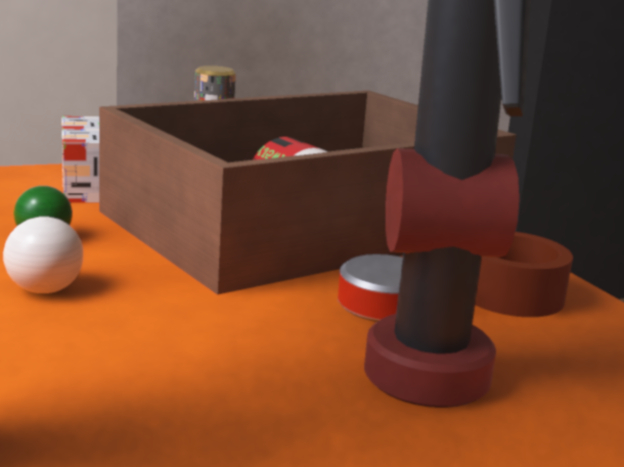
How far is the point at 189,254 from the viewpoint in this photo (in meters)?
0.851

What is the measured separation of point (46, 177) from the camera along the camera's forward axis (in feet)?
3.677

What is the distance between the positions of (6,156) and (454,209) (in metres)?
1.741

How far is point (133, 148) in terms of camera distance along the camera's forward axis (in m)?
0.918

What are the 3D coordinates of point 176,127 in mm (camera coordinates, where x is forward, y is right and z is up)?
(1022, -154, 121)

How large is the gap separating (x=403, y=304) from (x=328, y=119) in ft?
1.727

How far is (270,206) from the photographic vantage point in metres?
0.822

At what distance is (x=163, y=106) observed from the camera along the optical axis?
1.003 m

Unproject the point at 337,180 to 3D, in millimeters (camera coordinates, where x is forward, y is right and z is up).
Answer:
(860, 24, 51)

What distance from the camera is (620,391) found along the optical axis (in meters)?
0.697

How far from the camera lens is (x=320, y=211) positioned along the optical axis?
86.0cm

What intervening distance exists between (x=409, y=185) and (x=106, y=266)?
1.213 ft

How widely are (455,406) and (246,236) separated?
10.28 inches

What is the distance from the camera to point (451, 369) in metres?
0.643

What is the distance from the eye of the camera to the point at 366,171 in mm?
879

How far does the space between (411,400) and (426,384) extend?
0.67 inches

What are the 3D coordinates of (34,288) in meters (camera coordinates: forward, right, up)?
(0.772, -0.237, -0.047)
